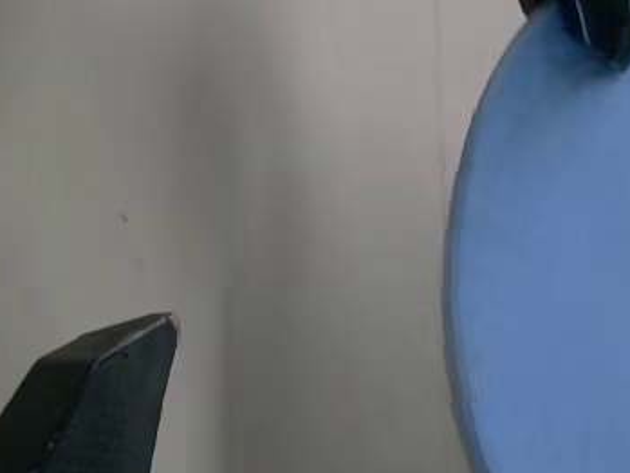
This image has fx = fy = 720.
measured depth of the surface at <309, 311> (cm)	26.6
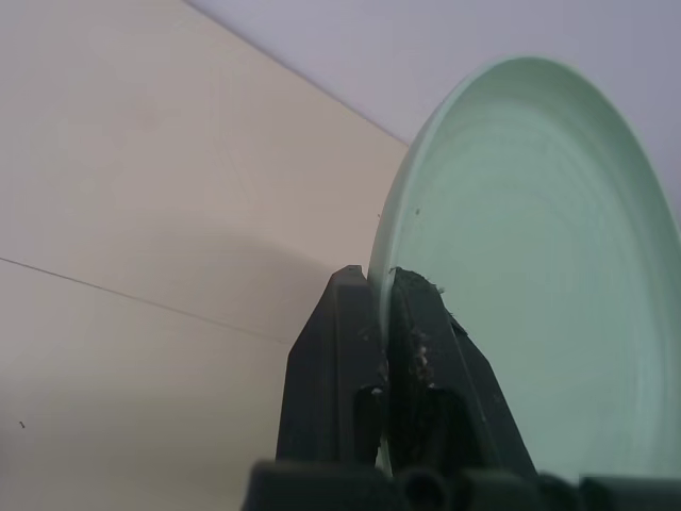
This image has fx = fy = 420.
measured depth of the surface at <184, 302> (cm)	26.2
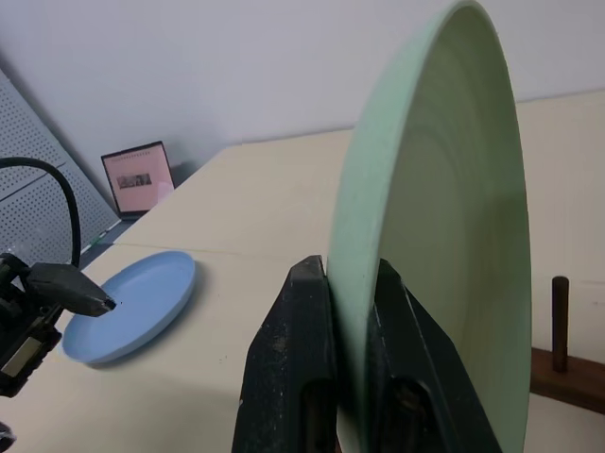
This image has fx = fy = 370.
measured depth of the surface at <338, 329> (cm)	7.0
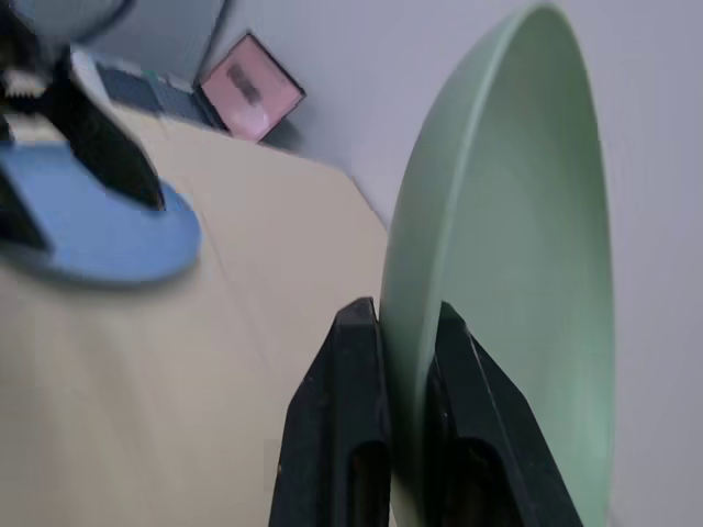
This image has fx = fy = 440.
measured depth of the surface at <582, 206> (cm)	18.1
